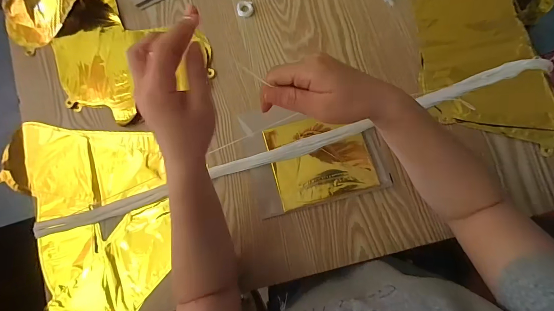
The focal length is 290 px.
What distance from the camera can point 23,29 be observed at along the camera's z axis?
1.699ft

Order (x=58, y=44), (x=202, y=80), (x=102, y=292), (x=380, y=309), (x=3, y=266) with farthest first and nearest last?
1. (x=3, y=266)
2. (x=58, y=44)
3. (x=102, y=292)
4. (x=380, y=309)
5. (x=202, y=80)

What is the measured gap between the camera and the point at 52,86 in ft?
1.671

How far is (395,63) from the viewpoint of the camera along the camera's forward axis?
0.431m

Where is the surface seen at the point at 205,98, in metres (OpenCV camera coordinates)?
(-0.059, -0.048, 0.247)

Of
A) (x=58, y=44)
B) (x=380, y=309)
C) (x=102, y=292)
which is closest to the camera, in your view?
(x=380, y=309)

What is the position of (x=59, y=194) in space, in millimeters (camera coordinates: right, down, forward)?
(-353, 64, 488)

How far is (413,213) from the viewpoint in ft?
1.327

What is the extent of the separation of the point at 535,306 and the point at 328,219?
9.26 inches

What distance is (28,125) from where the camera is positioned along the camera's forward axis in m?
0.509

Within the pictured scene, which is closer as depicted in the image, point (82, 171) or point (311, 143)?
point (311, 143)

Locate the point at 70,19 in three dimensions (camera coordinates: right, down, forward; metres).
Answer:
(-0.351, -0.232, 0.507)

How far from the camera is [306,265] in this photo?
16.42 inches

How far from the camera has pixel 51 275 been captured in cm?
46.8

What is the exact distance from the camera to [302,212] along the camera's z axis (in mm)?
427

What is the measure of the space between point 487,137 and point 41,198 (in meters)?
0.687

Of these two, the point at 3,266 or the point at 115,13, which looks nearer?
the point at 115,13

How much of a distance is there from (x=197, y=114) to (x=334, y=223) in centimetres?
26.5

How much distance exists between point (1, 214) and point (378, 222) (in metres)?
0.634

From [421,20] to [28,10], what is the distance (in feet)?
2.150

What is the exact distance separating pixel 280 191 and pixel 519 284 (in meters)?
0.280

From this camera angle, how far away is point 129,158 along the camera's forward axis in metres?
0.492

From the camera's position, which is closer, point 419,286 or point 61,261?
point 419,286
